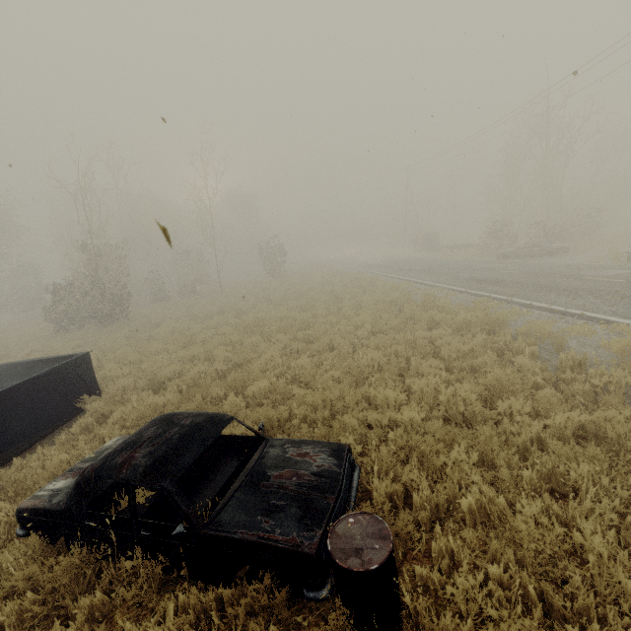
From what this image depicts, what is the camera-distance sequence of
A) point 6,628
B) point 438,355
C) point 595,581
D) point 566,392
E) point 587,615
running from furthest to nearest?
point 438,355 → point 566,392 → point 6,628 → point 595,581 → point 587,615

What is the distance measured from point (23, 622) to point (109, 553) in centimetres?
96

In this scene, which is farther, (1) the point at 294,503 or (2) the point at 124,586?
(2) the point at 124,586

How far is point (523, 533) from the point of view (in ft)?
9.66

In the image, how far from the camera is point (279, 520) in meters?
3.13

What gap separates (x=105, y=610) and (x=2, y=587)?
1.33m

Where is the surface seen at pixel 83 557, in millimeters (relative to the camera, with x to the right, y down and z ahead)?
(-2797, 2916, 3801)

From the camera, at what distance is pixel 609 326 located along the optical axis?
26.7 ft

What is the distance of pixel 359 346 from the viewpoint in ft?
32.6

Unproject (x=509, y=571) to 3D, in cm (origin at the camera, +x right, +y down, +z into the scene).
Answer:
(180, 238, 294)

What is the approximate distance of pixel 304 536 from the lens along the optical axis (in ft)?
9.67

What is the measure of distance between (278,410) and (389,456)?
236 cm

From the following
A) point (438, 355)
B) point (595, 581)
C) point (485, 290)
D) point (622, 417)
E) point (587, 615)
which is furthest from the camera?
point (485, 290)

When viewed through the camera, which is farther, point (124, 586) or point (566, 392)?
point (566, 392)

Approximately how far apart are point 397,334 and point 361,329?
138cm

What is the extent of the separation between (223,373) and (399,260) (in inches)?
1065

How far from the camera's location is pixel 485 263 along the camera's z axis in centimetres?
2117

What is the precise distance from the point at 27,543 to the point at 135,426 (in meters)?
2.83

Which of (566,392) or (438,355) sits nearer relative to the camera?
(566,392)

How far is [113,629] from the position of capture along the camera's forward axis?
3.24 metres

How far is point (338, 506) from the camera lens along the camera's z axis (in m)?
3.33
